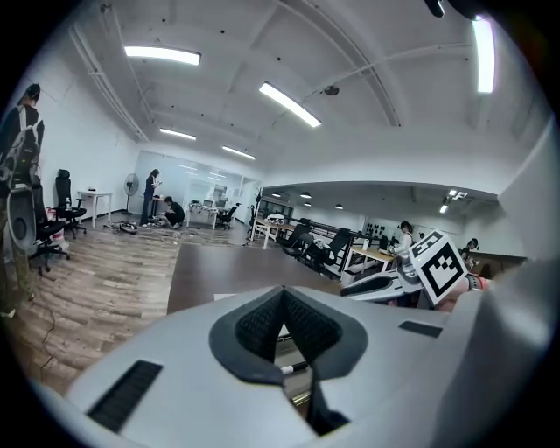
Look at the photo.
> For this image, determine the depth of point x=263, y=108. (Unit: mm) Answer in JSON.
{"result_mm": 2635}
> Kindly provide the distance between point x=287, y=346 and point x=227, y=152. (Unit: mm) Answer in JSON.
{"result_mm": 5700}
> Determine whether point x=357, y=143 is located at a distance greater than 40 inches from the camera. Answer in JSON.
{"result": true}
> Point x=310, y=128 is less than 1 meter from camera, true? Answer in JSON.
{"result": false}
